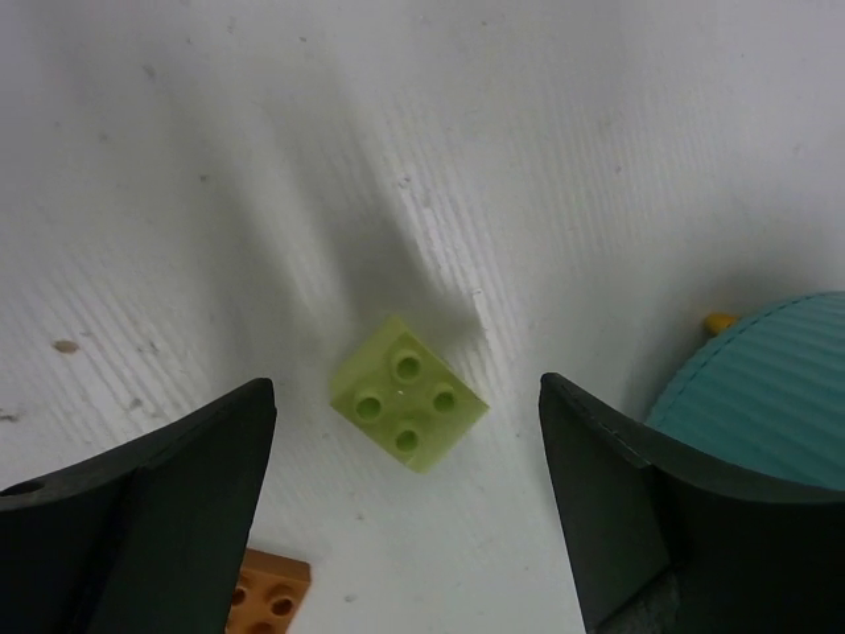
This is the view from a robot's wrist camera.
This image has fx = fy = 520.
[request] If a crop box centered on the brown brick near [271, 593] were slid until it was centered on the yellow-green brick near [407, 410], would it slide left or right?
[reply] right
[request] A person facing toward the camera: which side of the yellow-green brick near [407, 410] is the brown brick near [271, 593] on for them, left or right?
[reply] right
